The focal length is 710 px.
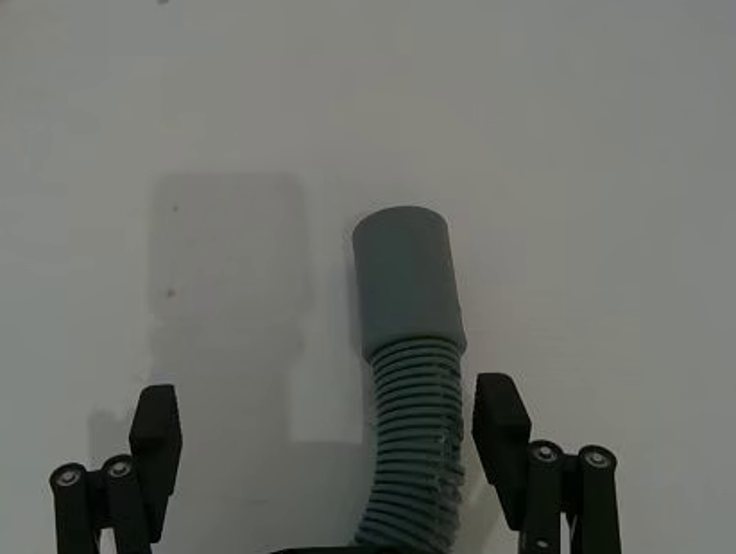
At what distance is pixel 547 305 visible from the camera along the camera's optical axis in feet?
0.680

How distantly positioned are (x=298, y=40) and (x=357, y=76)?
0.028 meters

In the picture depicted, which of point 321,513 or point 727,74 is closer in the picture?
point 321,513

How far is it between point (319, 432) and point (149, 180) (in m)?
0.099

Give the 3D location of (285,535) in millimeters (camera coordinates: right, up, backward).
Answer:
(-21, -64, -176)

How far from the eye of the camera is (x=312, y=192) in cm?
22.3

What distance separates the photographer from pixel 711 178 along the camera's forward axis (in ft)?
0.752

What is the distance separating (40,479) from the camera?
178 millimetres

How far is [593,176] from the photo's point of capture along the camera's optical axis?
227 millimetres

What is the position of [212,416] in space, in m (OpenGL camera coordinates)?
(-0.042, -0.038, -0.188)

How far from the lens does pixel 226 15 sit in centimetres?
25.8

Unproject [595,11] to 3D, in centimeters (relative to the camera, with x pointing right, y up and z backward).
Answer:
(8.2, 9.6, -26.1)

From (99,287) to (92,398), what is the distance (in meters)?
0.035

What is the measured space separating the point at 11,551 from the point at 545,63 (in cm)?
22.2

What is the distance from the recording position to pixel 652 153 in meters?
0.232

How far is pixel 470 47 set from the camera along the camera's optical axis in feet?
0.830

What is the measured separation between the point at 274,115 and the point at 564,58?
0.338 feet

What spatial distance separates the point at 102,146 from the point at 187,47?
5.1cm

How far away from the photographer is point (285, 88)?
0.242 m
